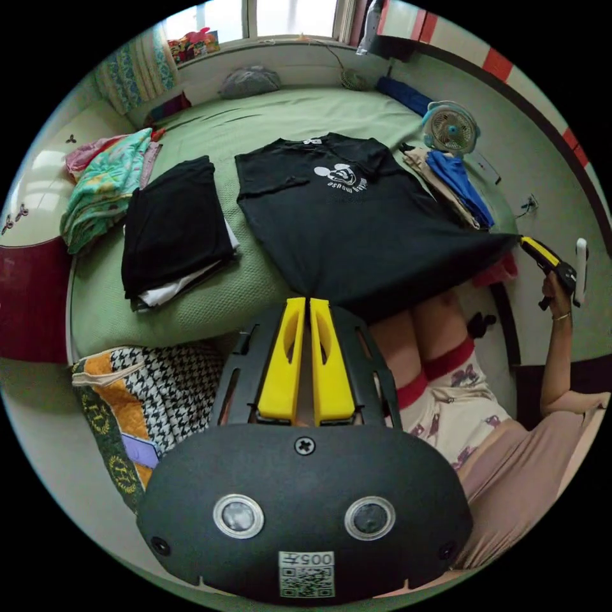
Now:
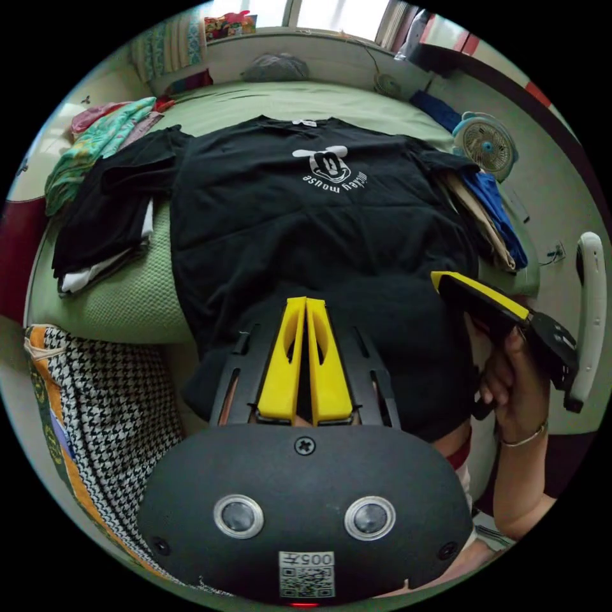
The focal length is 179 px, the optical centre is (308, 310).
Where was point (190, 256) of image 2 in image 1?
[278, 257]
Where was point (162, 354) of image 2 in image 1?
[219, 353]
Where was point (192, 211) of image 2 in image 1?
[267, 227]
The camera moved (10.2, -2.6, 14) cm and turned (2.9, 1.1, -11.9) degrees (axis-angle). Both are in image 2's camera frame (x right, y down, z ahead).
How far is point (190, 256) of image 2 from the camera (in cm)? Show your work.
Same point in image 1: (278, 257)
Lens distortion: too large to triangulate
Depth by eye ≈ 18.6 cm
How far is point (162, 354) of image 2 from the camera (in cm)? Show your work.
Same point in image 1: (219, 353)
Lens distortion: too large to triangulate
Depth by eye ≈ 45.8 cm
